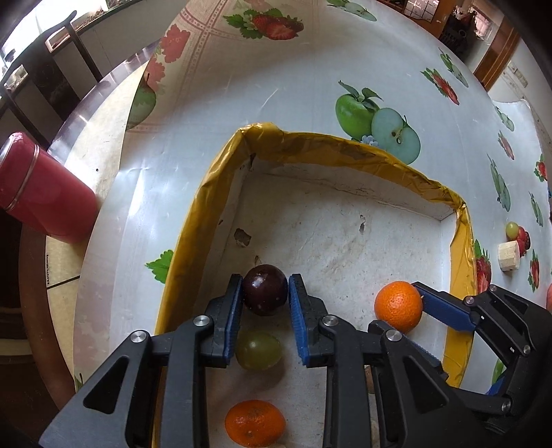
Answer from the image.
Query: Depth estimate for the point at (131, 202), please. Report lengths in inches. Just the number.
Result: 5.7
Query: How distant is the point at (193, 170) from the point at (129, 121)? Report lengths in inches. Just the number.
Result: 3.3
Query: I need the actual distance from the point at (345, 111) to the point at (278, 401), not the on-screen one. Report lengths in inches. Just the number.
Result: 9.2
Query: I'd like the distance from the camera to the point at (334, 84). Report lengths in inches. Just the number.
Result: 6.3
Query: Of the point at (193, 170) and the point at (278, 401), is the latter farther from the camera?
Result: no
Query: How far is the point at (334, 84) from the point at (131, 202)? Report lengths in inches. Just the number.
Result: 8.2
